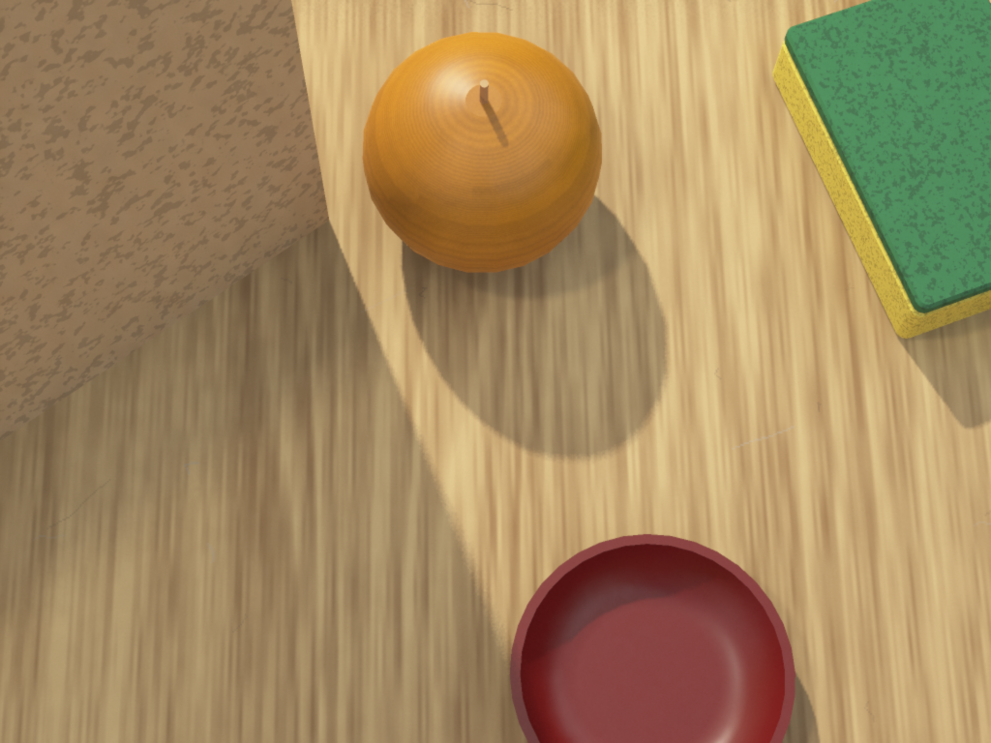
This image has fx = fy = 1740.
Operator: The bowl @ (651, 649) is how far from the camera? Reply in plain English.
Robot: Close to 52.1 centimetres.
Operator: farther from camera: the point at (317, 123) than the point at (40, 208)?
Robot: yes
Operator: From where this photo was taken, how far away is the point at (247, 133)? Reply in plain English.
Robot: It's about 48.4 centimetres away.
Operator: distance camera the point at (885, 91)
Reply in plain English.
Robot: Roughly 55.5 centimetres from the viewpoint.
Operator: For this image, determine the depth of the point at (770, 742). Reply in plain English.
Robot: About 50.0 centimetres from the camera.
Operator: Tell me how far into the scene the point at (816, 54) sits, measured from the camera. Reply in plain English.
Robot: Roughly 55.9 centimetres from the viewpoint.
